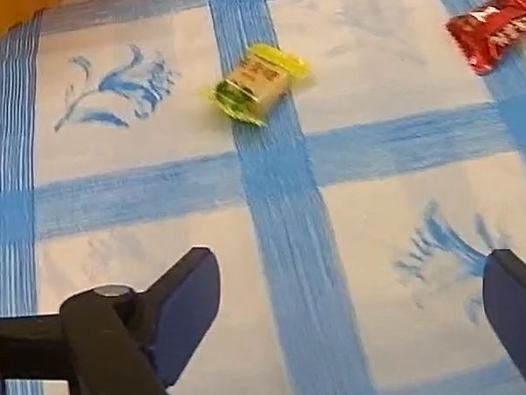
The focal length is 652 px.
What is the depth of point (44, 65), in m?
0.290
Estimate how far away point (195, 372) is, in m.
0.209
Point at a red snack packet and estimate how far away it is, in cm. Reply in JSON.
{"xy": [499, 25], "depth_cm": 30.9}
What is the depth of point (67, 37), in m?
0.303
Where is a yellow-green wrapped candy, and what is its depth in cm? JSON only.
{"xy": [256, 85], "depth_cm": 27.8}
